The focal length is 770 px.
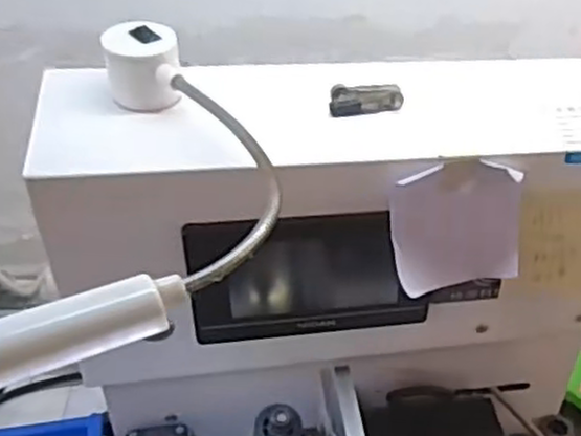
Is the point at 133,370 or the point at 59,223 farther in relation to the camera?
the point at 133,370

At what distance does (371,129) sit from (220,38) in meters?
0.338

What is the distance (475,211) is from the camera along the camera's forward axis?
16.41 inches

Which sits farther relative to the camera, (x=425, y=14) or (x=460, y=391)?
(x=425, y=14)

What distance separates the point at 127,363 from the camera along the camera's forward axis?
504 mm

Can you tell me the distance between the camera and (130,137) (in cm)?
41.3

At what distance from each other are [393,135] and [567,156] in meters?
0.096

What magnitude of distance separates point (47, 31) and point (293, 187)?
37.3cm

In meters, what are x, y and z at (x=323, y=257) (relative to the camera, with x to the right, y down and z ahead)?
(0.024, 0.028, 0.545)

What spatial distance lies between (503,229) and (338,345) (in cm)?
15.9

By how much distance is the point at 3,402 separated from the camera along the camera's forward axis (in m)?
0.702

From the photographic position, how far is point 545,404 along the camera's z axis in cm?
61.4

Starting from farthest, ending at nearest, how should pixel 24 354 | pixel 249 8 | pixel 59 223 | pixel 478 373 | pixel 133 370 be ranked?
pixel 249 8
pixel 478 373
pixel 133 370
pixel 59 223
pixel 24 354

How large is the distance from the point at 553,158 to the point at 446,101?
0.074 m

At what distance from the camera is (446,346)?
54.2cm

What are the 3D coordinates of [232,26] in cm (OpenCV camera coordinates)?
(-4.7, -16.7, 71.6)

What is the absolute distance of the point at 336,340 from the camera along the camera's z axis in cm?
52.9

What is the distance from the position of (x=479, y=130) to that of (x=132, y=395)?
0.312m

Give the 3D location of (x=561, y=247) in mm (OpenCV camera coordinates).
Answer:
(162, 17, 446)

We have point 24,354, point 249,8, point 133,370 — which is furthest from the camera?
point 249,8

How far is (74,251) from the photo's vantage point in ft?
1.337

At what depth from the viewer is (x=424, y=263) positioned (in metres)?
0.421

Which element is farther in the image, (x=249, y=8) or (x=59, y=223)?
(x=249, y=8)
